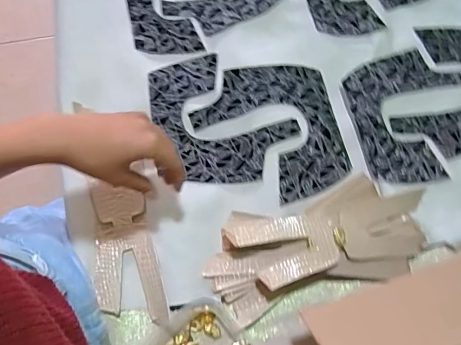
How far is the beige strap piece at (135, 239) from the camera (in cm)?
47.7
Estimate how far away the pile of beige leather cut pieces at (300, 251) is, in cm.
47.2
